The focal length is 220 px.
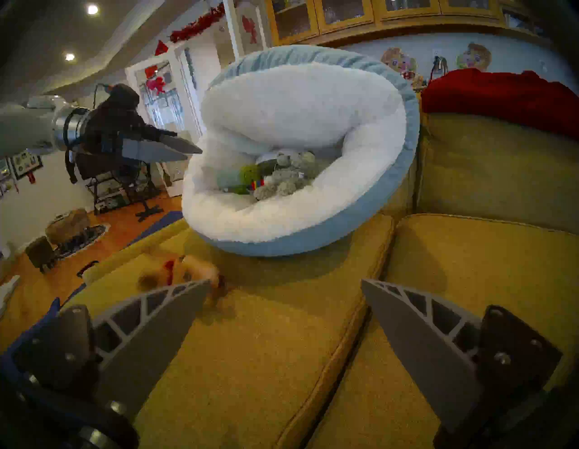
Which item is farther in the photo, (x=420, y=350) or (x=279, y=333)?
(x=279, y=333)

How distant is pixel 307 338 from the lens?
0.906 ft

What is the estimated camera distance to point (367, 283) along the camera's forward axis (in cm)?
10.2

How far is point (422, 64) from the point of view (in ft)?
4.634

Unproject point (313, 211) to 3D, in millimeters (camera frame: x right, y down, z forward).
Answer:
(38, -14, 296)

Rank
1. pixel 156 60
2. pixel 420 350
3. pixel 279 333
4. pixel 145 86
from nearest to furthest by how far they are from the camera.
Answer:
pixel 420 350 < pixel 279 333 < pixel 156 60 < pixel 145 86

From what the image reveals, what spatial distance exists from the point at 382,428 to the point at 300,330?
0.477ft

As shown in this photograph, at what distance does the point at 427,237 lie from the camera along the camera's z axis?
375 millimetres

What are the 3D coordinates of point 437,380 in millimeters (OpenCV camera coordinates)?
(45, 47, 54)

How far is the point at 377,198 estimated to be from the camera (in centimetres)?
29.7

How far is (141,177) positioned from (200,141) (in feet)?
12.860

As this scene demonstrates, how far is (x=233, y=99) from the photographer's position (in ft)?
1.241

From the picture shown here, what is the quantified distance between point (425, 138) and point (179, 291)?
0.623m

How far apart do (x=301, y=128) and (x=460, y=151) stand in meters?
0.378

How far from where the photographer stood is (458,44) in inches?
46.98

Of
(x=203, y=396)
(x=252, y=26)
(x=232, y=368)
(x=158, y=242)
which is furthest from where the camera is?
(x=252, y=26)

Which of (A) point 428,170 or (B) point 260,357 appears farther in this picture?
(A) point 428,170

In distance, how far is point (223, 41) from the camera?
2.370 meters

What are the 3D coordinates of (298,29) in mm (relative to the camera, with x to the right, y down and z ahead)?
(99, -1514, 1525)

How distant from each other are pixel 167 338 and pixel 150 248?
673mm

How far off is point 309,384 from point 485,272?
11.26 inches

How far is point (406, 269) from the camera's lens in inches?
13.10

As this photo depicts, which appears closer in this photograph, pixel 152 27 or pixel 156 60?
pixel 152 27
